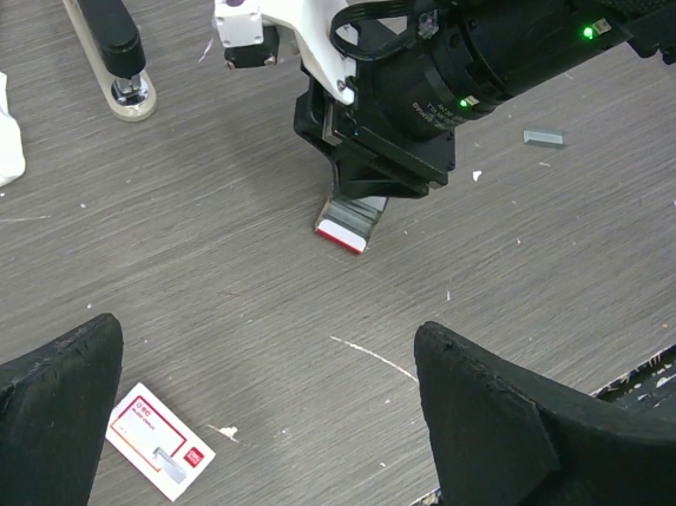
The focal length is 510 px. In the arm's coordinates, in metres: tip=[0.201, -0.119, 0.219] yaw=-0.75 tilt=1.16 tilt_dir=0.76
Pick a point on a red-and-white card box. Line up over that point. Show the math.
Red-and-white card box: pixel (150, 435)
Where the gripper would land: (227, 377)
Error right in the image ≈ -0.048 m
Error up in the image ≈ -0.038 m
Image right, in the arm's axes = (cos(yaw), sin(yaw)) = (cos(-0.75), sin(-0.75)) = (0.732, -0.682)
Image up, in the arm's axes = (-sin(yaw), cos(yaw)) = (0.682, 0.732)
Move = error right * image right + error up * image up = -0.048 * (0.732, -0.682) + (-0.038) * (0.682, 0.732) = (-0.061, 0.005) m
Goal = tip + move = (0.201, -0.119) + (-0.061, 0.005) = (0.140, -0.114) m
Distance to move = sqrt((-0.061)^2 + 0.005^2) = 0.061 m
Lined up before moving (within 0.02 m)? 0.061 >= 0.02, so no
